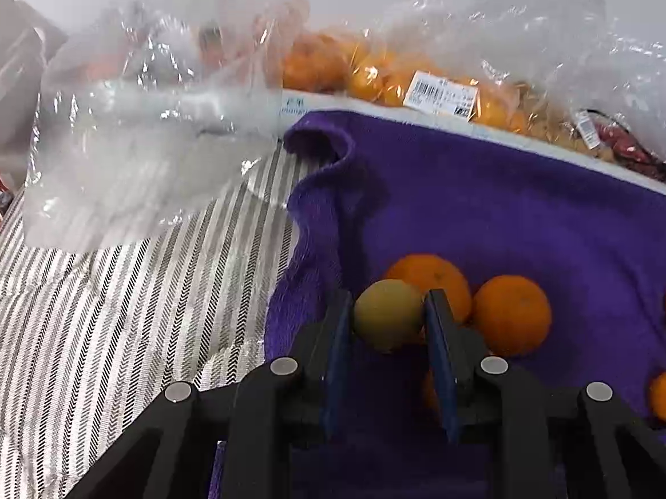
How wide should I open the fingers to get around the small yellow-green fruit, in millimeters? Number only.
23
dist the small yellow-green fruit at column 387, row 309 to the purple towel at column 607, row 245, in millimeters? Number only.
213
Which is the far one, the purple towel or the small yellow-green fruit?
purple towel
